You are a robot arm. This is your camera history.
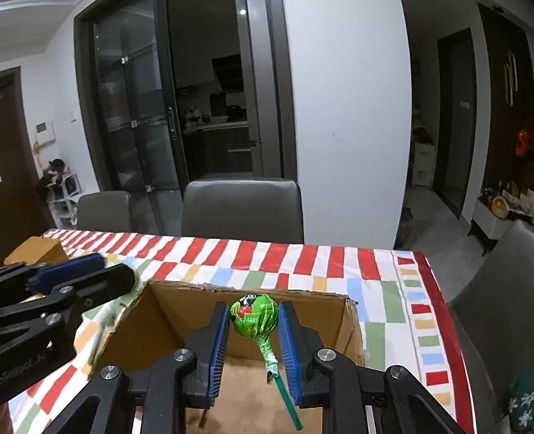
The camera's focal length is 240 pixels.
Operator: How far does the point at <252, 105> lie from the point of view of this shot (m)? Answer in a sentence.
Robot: It's 1.4 m away.
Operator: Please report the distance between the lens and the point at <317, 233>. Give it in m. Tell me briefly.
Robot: Looks like 1.4 m.
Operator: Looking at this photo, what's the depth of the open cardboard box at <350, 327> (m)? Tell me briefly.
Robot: 0.2 m or so.
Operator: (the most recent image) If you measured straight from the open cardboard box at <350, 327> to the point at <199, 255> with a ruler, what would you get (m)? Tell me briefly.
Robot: Approximately 0.4 m.
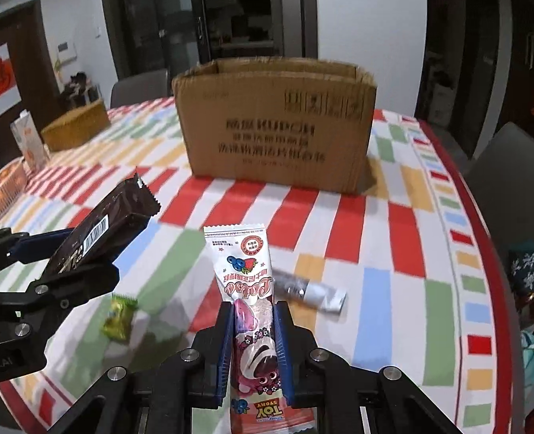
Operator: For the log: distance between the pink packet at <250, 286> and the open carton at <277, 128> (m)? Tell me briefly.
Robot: 0.2 m or so.
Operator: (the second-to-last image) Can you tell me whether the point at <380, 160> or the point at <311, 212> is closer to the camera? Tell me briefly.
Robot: Should be the point at <380, 160>.
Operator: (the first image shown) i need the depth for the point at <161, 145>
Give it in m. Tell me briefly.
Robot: 1.5 m or so.
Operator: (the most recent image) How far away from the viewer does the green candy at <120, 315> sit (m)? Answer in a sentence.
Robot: I'd say 0.2 m.
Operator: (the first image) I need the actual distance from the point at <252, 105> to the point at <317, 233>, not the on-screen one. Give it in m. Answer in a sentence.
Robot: The distance is about 0.9 m.
